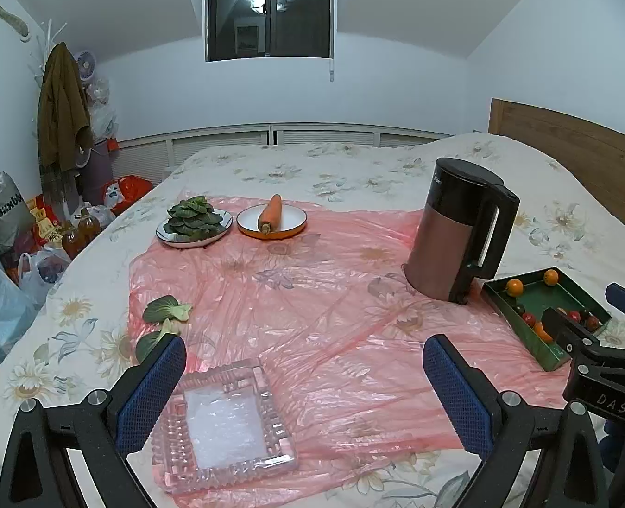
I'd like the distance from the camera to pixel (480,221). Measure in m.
0.399 m
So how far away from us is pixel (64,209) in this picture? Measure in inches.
53.8 in
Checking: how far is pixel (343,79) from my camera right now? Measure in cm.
181.4 cm
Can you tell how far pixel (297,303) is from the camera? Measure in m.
0.446 m
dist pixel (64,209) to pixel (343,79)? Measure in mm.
2198 mm
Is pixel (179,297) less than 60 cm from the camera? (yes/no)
yes
